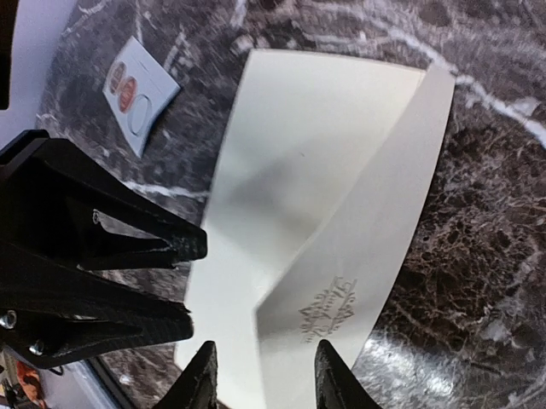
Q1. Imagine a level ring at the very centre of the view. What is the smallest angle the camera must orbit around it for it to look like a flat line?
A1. Approx. 60°.

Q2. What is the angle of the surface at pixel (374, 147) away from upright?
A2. Approx. 90°.

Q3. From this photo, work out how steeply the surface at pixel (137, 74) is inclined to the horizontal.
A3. Approx. 3°.

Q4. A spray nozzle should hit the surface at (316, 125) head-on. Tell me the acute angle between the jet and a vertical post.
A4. Approx. 1°.

